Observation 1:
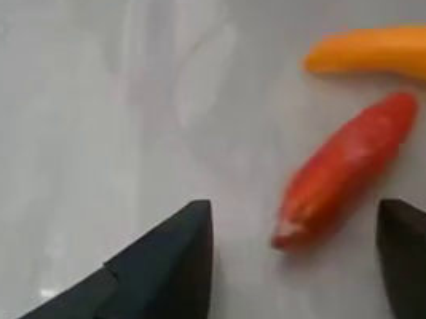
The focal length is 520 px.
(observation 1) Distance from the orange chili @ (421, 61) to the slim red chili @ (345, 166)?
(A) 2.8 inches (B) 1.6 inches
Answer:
(B)
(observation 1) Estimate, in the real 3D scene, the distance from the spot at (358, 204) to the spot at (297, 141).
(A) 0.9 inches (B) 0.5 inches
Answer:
(A)
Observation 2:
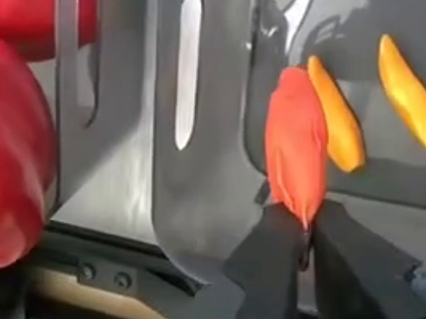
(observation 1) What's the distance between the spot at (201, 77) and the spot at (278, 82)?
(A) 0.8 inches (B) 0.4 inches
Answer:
(A)
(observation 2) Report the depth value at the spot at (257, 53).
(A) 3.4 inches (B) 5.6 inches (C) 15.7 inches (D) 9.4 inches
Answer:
(D)
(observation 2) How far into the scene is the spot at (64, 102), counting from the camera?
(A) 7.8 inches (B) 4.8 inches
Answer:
(A)
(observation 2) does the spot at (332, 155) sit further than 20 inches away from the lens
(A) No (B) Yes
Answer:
(A)
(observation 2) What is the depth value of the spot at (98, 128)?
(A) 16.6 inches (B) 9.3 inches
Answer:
(B)
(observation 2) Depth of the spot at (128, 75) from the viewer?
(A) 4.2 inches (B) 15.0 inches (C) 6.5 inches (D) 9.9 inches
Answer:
(D)
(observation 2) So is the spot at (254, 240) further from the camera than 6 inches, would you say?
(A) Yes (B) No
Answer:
(B)
